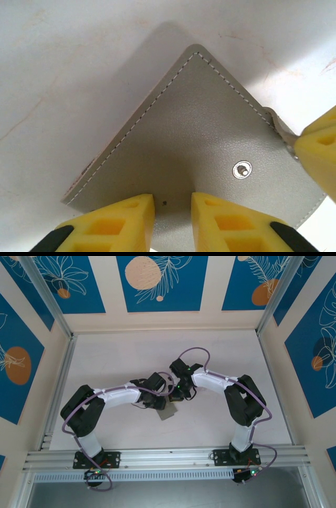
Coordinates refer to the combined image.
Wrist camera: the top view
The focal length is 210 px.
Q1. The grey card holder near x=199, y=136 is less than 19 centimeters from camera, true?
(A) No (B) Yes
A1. B

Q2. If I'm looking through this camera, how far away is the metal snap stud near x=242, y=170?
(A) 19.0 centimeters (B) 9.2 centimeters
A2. B

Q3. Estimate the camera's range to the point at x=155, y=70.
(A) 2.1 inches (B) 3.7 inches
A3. B

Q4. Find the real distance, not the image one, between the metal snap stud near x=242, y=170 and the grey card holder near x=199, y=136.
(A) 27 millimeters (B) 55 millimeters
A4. A

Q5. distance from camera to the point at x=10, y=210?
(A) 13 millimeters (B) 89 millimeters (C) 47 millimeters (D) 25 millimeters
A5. B

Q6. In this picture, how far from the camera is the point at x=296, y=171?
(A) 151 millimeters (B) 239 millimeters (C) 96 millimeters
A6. C

